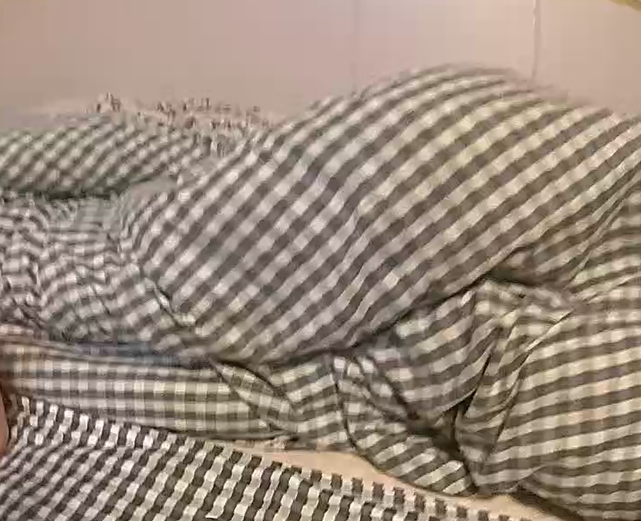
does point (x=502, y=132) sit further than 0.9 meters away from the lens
No
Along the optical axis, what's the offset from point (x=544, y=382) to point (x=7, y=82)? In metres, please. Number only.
1.000
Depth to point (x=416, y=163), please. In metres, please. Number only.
0.395
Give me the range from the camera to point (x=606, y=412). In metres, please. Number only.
0.365
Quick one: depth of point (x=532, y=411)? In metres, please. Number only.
0.386
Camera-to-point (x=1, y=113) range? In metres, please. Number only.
1.416
